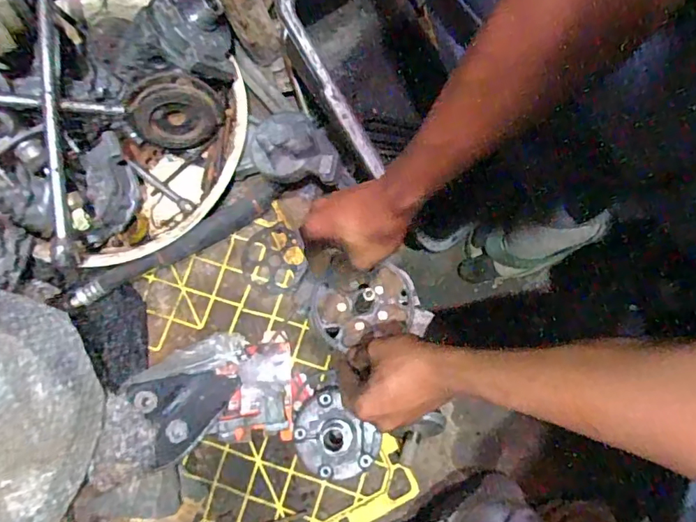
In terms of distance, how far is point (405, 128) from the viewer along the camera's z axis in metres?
0.618

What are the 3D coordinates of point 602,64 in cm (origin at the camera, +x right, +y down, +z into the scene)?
(16.9, -13.1, 32.2)

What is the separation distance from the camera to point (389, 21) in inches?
24.06

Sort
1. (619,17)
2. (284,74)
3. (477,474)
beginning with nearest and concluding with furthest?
1. (619,17)
2. (477,474)
3. (284,74)

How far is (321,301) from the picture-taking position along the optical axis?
1.713ft

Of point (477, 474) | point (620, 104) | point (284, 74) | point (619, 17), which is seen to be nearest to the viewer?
point (619, 17)

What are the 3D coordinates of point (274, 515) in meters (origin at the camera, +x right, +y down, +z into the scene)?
(-0.089, 0.306, 0.599)

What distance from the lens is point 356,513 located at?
589mm

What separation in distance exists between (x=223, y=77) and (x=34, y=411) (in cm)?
43.8

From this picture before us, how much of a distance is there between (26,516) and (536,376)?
0.584 meters

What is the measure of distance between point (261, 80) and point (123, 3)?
0.711 ft

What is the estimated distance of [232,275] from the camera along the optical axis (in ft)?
2.163

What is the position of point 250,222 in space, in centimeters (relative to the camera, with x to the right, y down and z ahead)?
(-12.9, -5.1, 66.6)

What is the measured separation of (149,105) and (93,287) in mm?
237

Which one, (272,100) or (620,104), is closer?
(620,104)

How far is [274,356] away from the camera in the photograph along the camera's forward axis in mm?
633

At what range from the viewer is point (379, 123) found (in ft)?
2.009

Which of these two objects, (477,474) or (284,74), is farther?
(284,74)

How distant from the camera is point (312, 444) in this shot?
1.913 feet

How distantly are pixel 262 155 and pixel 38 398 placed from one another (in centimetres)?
37.1

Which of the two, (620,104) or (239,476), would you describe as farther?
(239,476)

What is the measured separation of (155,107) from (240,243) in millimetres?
193

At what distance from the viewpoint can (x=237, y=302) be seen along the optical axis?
0.656 m
